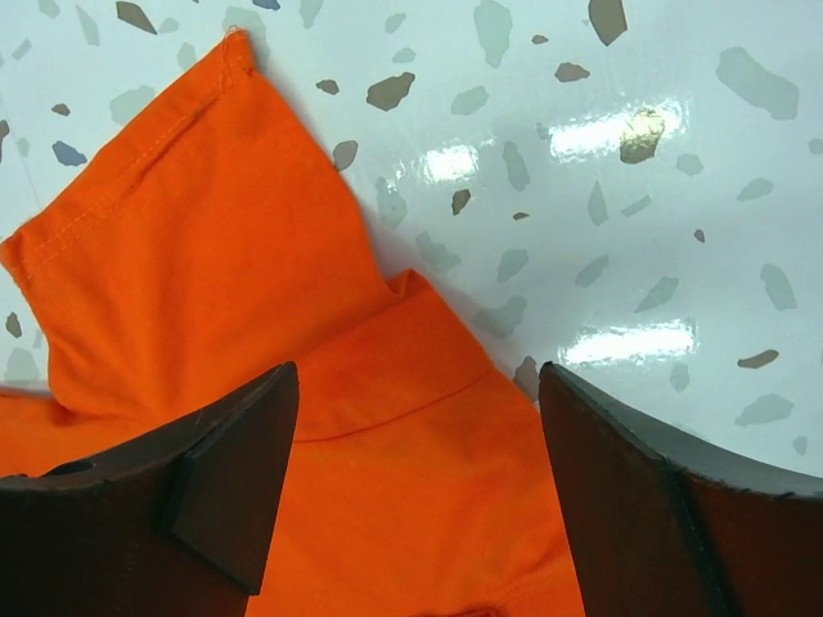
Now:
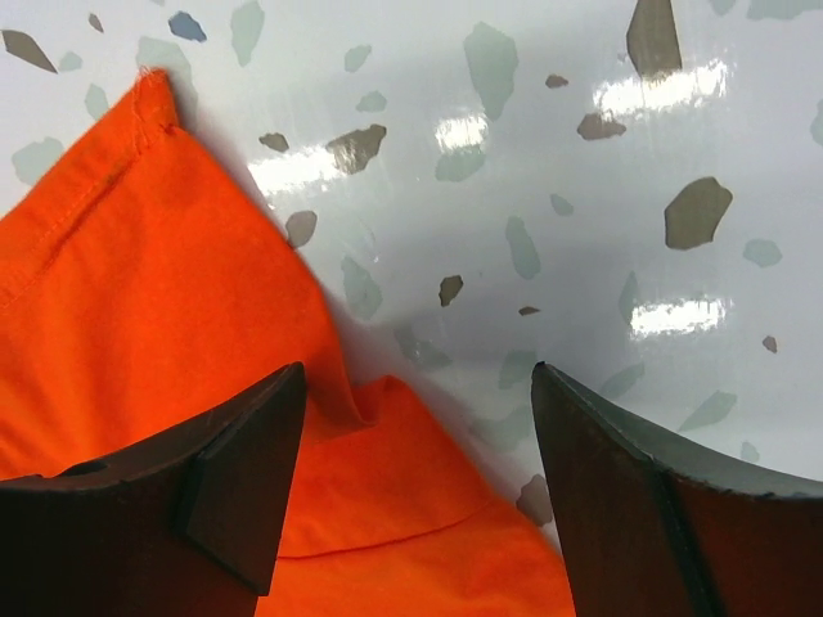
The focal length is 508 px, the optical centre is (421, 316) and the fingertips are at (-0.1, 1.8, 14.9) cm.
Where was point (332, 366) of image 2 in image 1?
[364, 266]
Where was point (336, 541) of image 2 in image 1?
[363, 420]
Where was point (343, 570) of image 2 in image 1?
[369, 443]
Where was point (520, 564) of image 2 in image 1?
[515, 425]
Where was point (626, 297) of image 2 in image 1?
[594, 202]
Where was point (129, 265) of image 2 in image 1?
[202, 187]
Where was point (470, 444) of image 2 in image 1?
[475, 327]
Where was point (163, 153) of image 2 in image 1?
[242, 92]
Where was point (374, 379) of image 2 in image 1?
[399, 272]
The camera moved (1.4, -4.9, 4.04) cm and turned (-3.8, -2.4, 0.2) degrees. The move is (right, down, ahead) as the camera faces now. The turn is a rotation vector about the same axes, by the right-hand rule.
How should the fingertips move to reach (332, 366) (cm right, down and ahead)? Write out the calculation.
In image 1: (364, 266)
Lens distortion: small
With the camera's turn undone = (364, 266) rotated by (3.8, 2.4, -0.2) degrees = (385, 232)
Disparity in y = 232 − 366 = -134 px
Pixels from centre = 232 − 316 = -84 px
Depth = (focal length × move down − pixels from centre × move ahead) / disparity = (508 × (-4.9) − (-84) × 4.04) / (-134) = (-2489.2 − (-339.36)) / (-134) = -2149.84 / (-134) = 16.0 cm
Right of the camera = (x − centre x) × depth / focal length = (332 − 421) × 16.0 / 508 = -2.8 cm
Down from the camera = (y − centre y) × depth / focal length = (366 − 316) × 16.0 / 508 = 1.6 cm
From the fingertips = (right, down, depth) − fingertips = (-2.8, 1.6, 16.0) − (-0.1, 1.8, 14.9) = (-2.7, -0.2, 1.1) cm
Would closing now pinch that exact spot? maybe
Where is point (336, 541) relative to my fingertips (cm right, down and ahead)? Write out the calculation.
In image 1: (363, 420)
Lens distortion: small
With the camera's turn undone = (363, 420) rotated by (3.8, 2.4, -0.2) degrees = (385, 385)
Disparity in y = 385 − 541 = -156 px
Pixels from centre = 385 − 316 = 69 px
Depth = (focal length × move down − pixels from centre × move ahead) / disparity = (508 × (-4.9) − 69 × 4.04) / (-156) = (-2489.2 − 278.76) / (-156) = -2767.96 / (-156) = 17.7 cm
Right of the camera = (x − centre x) × depth / focal length = (336 − 421) × 17.7 / 508 = -3.0 cm
Down from the camera = (y − centre y) × depth / focal length = (541 − 316) × 17.7 / 508 = 7.8 cm
From the fingertips = (right, down, depth) − fingertips = (-3.0, 7.8, 17.7) − (-0.1, 1.8, 14.9) = (-2.9, 6.0, 2.8) cm
Would closing now pinch that exact spot? no
